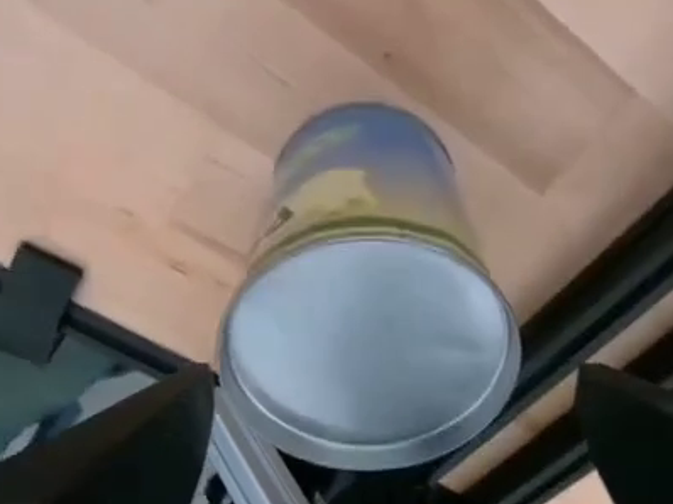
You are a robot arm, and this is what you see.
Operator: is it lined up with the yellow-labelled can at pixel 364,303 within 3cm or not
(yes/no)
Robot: yes
